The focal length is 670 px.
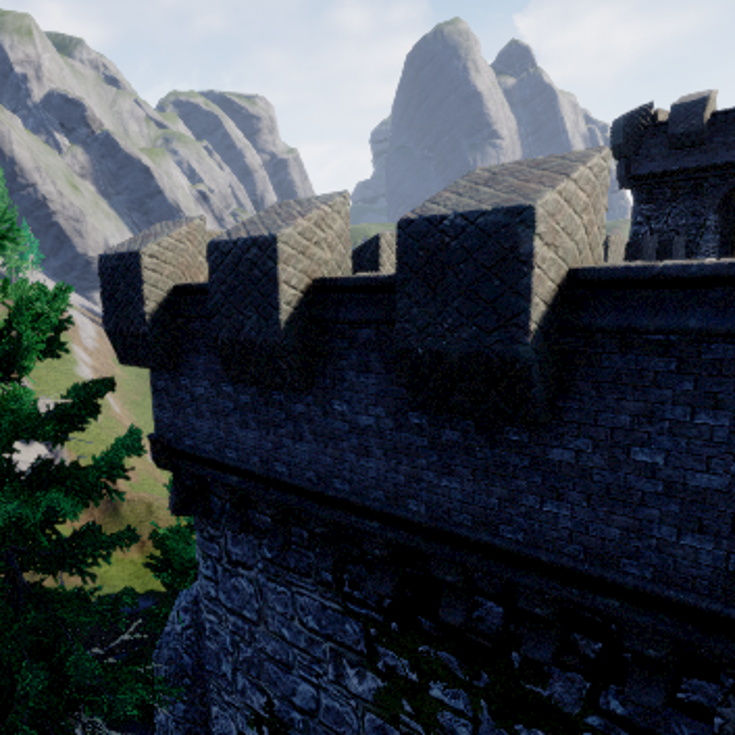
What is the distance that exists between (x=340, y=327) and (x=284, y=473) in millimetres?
2192

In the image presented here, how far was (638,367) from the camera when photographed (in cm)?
571

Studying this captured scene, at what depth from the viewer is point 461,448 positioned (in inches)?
269

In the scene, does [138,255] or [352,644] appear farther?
[138,255]

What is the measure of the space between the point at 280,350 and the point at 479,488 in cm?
271

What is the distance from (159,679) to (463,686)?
22.0 ft

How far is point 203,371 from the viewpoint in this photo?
9.63 metres

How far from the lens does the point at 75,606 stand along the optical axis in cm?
930

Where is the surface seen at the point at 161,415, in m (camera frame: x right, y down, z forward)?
(-3.42, 0.79, 10.57)

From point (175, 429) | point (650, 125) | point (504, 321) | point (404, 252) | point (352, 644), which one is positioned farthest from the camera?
point (650, 125)

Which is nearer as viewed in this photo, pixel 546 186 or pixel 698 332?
pixel 698 332

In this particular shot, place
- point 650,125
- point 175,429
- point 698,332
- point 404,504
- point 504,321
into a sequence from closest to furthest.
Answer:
point 698,332 < point 504,321 < point 404,504 < point 175,429 < point 650,125

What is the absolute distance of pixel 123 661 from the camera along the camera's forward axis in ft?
97.8

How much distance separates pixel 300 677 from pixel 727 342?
7.44 m

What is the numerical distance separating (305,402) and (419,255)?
8.91 ft

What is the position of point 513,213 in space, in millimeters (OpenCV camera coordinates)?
(1085, -1177, 5690)

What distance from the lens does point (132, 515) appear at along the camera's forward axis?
1862 inches

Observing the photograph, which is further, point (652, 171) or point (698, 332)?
point (652, 171)

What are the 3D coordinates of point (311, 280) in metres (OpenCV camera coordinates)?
(-0.70, -1.00, 7.96)

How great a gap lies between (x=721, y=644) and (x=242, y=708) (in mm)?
8130

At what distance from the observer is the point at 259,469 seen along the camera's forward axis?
8.92m

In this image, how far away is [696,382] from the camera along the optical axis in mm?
5457

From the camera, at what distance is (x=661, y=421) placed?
5634mm
